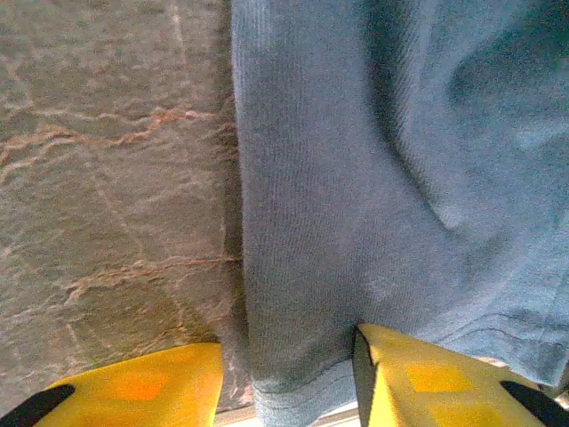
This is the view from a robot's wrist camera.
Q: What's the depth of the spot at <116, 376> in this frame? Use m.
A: 0.069 meters
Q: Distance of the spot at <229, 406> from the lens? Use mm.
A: 106 millimeters
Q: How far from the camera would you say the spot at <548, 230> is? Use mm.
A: 114 millimeters
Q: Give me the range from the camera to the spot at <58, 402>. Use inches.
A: 2.4 inches
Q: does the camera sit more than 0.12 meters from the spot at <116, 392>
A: nope
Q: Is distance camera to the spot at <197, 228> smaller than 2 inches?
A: nope
